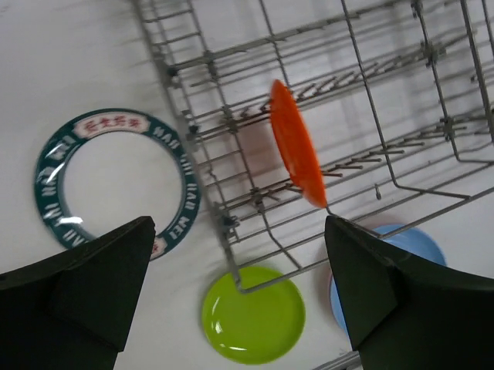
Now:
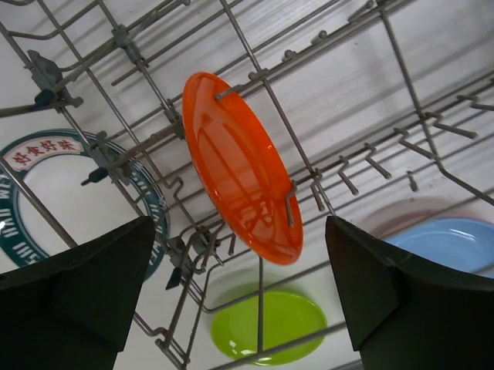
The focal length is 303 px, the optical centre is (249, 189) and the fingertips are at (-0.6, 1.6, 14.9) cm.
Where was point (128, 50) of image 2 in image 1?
[210, 66]
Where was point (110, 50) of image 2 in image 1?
[197, 63]
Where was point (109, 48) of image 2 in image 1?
[197, 62]
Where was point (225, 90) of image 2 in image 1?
[288, 99]
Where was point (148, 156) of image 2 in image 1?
[202, 142]
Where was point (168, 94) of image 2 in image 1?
[227, 101]
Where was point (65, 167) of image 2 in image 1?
[124, 142]
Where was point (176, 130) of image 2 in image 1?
[231, 125]
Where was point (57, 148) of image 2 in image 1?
[125, 124]
